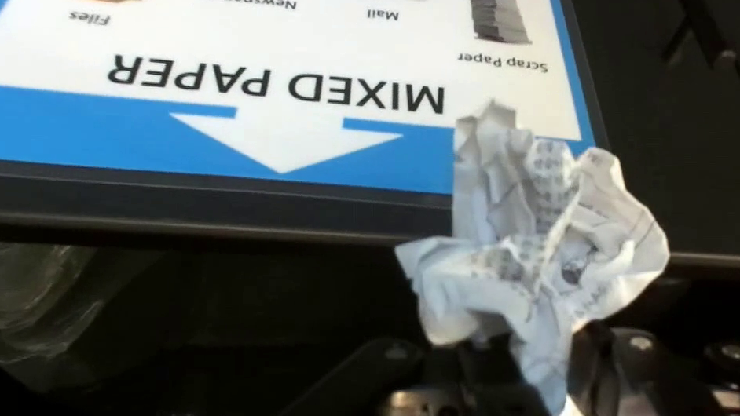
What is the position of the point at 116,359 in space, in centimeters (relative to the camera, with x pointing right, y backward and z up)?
(-19.1, -45.1, -11.6)

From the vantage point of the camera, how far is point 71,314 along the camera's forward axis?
1.223 ft

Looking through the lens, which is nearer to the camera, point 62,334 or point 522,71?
point 522,71

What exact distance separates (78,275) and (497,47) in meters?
0.277

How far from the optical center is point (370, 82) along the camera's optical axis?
276 mm

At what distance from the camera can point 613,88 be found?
0.940ft

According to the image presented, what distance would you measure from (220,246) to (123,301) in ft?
0.750

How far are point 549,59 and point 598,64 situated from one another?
2.7cm

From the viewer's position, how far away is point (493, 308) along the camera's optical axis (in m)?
0.131

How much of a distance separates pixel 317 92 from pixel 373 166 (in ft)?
0.161

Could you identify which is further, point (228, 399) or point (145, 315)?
point (228, 399)

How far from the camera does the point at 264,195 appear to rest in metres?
0.234

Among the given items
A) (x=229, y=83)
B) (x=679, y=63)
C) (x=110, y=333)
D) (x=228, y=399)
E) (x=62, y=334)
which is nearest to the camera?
(x=229, y=83)

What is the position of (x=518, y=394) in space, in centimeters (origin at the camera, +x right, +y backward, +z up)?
(2.6, -9.7, -3.3)

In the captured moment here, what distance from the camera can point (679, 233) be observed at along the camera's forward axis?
0.236m

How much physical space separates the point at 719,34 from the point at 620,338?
0.696ft

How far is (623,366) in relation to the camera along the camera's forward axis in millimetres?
108

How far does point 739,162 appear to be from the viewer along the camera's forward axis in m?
0.263

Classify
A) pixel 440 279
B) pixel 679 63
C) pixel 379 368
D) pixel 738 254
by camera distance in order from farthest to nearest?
1. pixel 679 63
2. pixel 738 254
3. pixel 440 279
4. pixel 379 368

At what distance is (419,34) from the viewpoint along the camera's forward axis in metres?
0.300

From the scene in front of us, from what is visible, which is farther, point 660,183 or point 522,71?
point 522,71

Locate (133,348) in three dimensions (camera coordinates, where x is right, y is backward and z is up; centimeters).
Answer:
(-18.8, -47.5, -11.3)

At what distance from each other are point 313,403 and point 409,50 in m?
0.222
